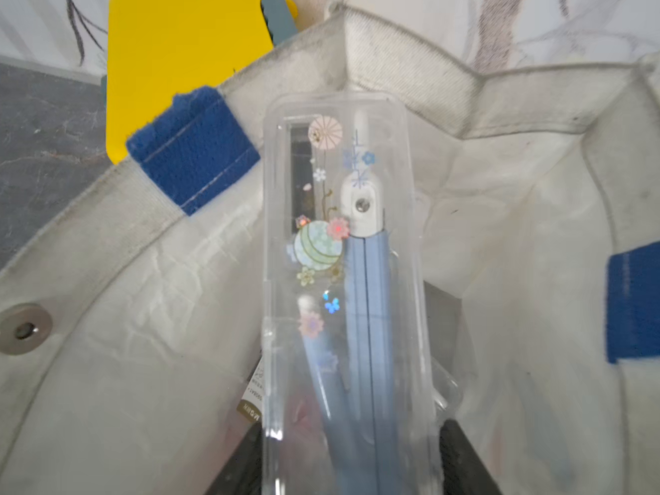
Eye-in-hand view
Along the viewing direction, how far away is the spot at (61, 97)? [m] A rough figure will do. 0.54 m
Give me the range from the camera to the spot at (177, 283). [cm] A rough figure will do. 15 cm
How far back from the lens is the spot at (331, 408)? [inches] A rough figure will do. 4 in
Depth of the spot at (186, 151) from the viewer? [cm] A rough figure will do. 13 cm
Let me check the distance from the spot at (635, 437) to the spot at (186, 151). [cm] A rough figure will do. 18 cm
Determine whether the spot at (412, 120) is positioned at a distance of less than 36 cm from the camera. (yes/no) Yes
